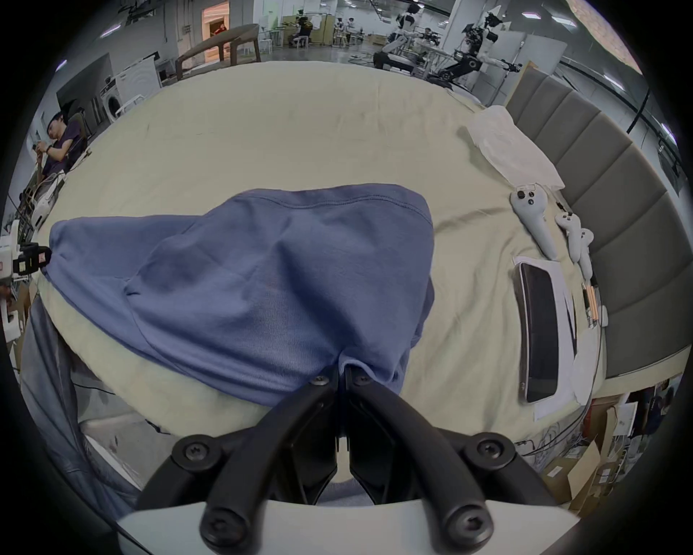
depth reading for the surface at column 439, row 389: 13.6 cm
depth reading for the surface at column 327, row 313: 12.2 cm
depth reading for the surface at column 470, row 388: 13.7 cm
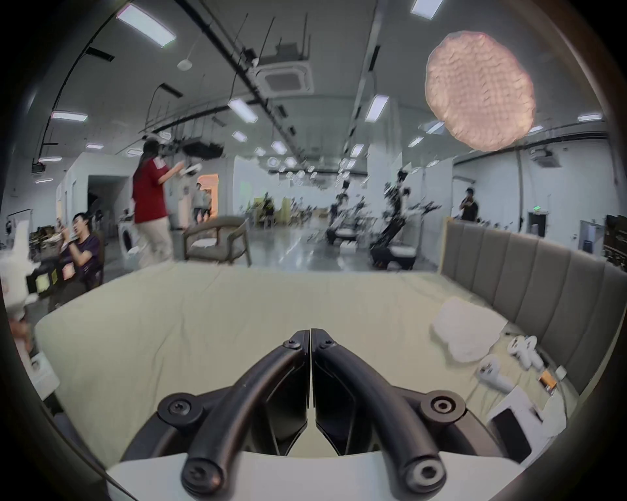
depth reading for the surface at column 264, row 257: 330.1 cm
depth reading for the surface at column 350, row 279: 96.1 cm
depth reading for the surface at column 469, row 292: 70.1 cm
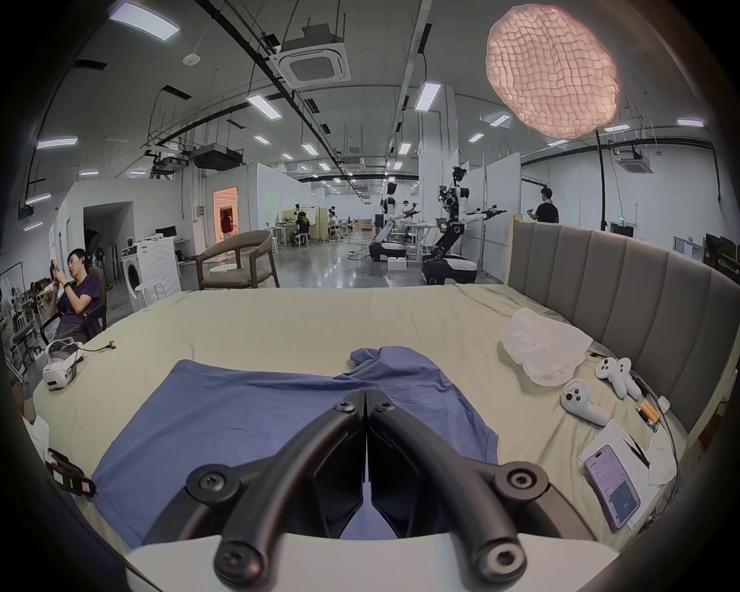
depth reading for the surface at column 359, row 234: 711.4 cm
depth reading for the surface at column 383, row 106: 499.8 cm
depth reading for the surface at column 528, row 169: 601.9 cm
